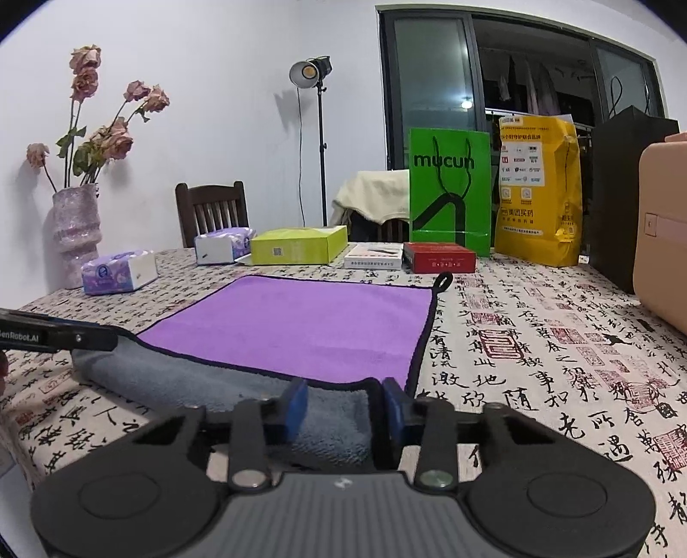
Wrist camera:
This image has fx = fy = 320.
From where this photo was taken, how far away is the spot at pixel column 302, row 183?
73.3 inches
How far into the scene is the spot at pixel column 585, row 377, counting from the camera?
7.5 inches
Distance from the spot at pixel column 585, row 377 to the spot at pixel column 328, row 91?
87.5 inches
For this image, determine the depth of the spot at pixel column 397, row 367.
9.0 inches
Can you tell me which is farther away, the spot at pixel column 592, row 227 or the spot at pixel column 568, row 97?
the spot at pixel column 568, row 97
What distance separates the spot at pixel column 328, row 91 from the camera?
70.2 inches
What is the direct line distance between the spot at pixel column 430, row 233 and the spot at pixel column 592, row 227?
15.8 inches
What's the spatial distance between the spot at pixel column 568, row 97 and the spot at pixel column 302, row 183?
126.0 inches
